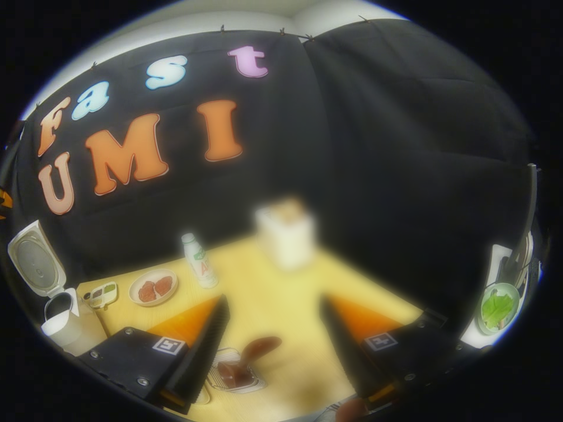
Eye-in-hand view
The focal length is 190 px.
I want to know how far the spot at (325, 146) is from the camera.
Maybe 86.5 cm.

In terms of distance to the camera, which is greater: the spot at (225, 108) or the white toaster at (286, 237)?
The more distant is the spot at (225, 108).

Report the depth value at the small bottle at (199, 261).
Roughly 44.8 cm.

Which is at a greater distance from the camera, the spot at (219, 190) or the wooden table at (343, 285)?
The spot at (219, 190) sits farther back.

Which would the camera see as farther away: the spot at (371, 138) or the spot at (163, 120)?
It's the spot at (371, 138).

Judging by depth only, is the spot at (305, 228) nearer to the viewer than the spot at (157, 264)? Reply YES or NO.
YES

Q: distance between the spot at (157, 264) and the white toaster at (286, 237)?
62.4 cm

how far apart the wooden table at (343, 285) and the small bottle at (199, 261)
I'd say 38.0 cm.

